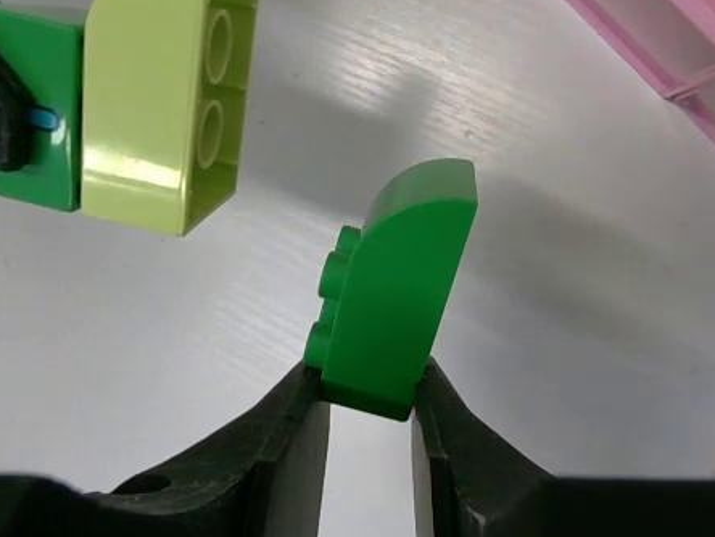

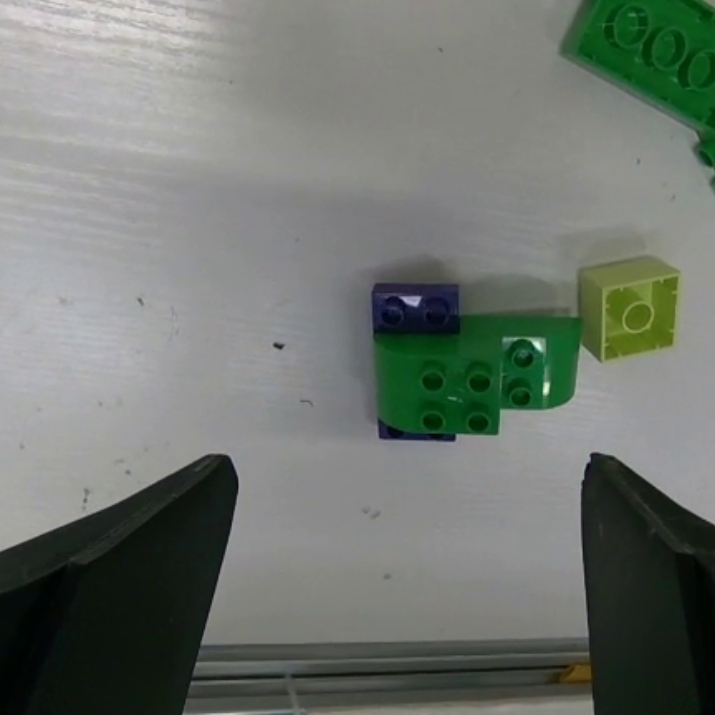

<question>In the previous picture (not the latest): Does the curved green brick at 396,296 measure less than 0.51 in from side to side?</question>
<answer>no</answer>
